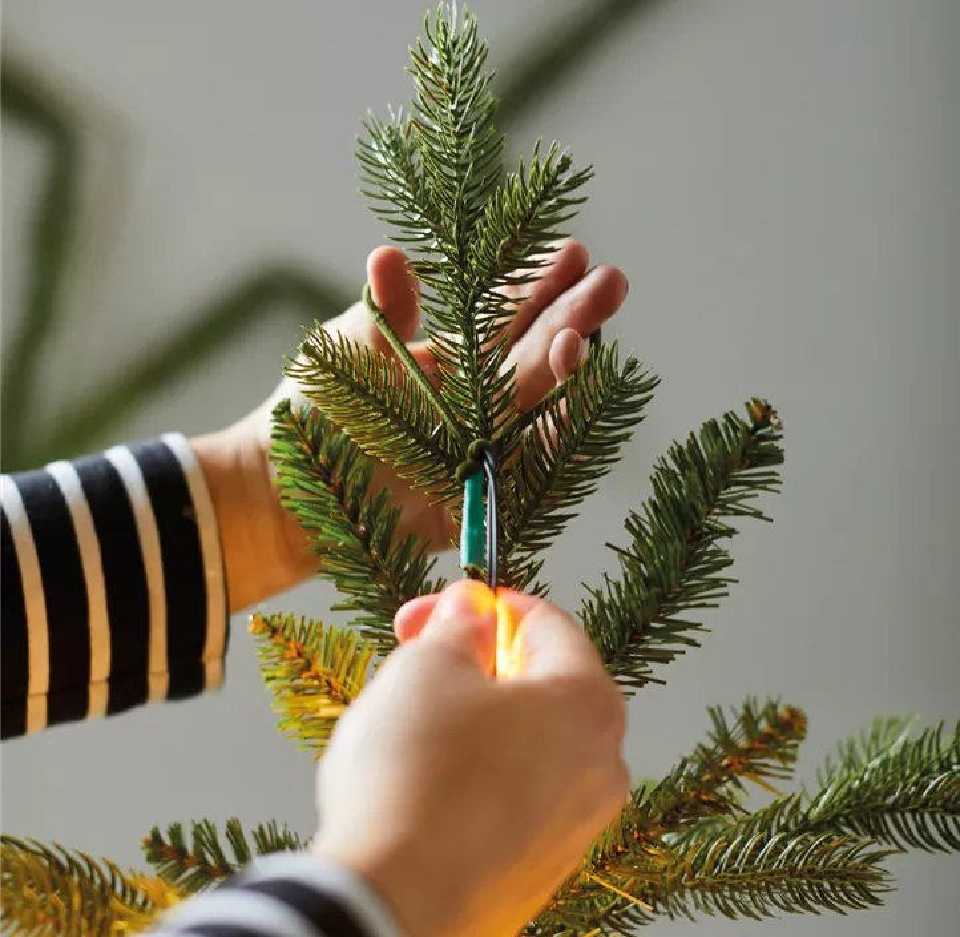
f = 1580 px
* **longest side of the pine branch @ (466,213):** 16 cm
* **the pine branch @ (466,213) z distance from camera:** 59 cm
* **true width of the pine branch @ (466,213):** 7 cm
